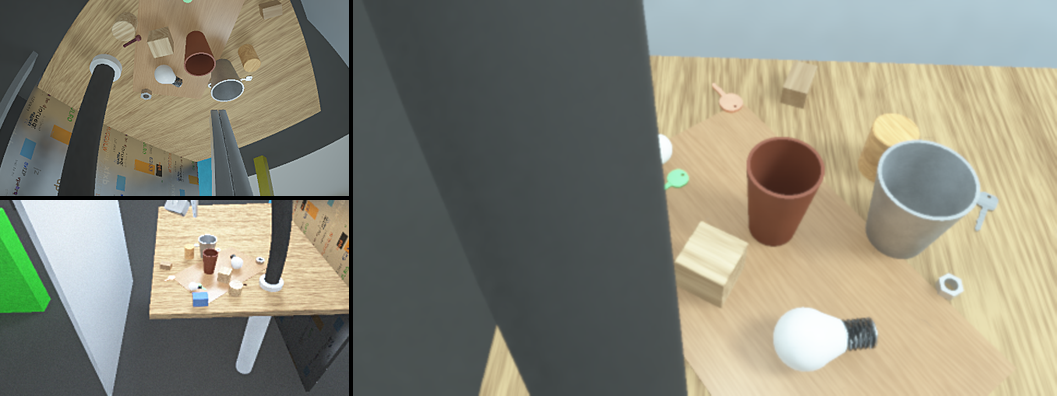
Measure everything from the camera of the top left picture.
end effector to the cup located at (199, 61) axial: 27 centimetres
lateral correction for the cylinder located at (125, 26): left
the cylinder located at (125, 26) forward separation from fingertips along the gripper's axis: 26 centimetres
